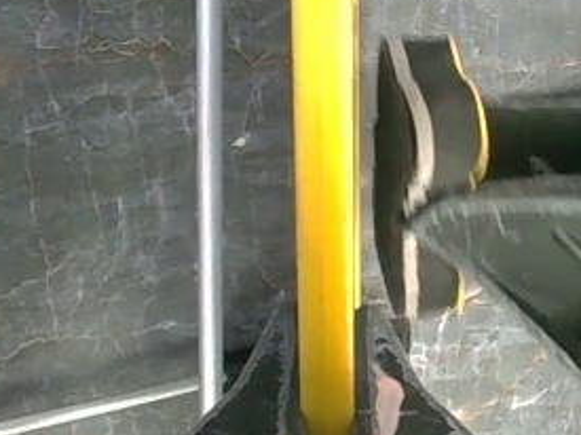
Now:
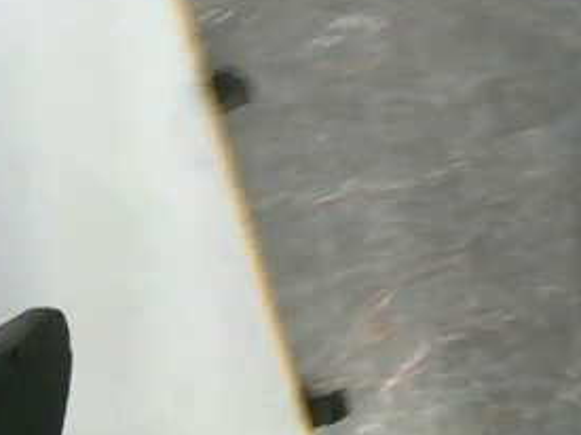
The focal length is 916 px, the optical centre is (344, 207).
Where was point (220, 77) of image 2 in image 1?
out of view
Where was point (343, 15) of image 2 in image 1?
out of view
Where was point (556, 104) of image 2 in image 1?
out of view
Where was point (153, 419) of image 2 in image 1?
hidden
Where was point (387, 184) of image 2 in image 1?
[515, 64]
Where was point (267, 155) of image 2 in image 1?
out of view
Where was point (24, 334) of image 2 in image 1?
on the gripper
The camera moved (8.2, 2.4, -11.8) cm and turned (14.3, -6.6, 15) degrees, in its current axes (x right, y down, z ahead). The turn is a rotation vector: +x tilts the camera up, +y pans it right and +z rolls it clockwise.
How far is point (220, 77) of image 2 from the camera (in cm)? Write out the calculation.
In image 1: out of view, so can't triangulate
Estimated depth ≈ 42.0 cm
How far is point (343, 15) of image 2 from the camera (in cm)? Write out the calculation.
In image 1: out of view, so can't triangulate
Estimated depth ≈ 48.2 cm
